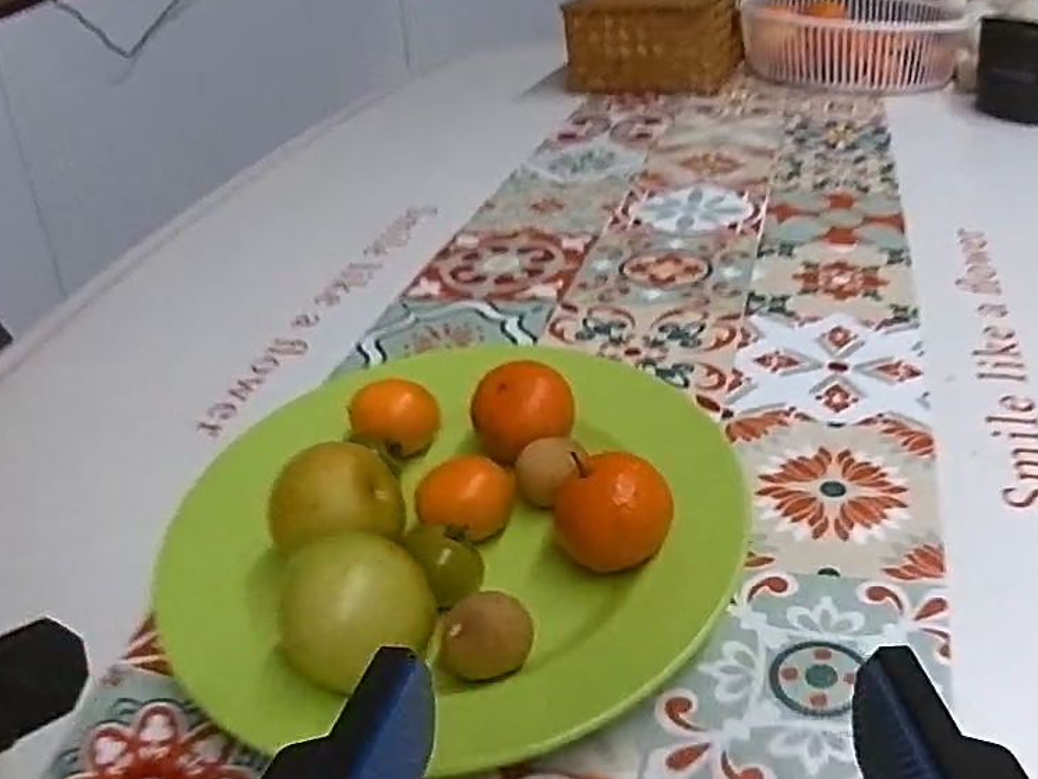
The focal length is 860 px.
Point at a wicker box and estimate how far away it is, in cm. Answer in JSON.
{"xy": [642, 32], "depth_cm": 77.6}
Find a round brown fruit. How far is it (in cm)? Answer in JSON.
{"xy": [487, 638], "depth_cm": 24.6}
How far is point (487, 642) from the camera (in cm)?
24.6
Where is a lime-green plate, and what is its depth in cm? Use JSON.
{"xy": [611, 638], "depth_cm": 25.7}
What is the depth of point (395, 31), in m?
1.785
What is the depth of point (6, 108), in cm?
84.6
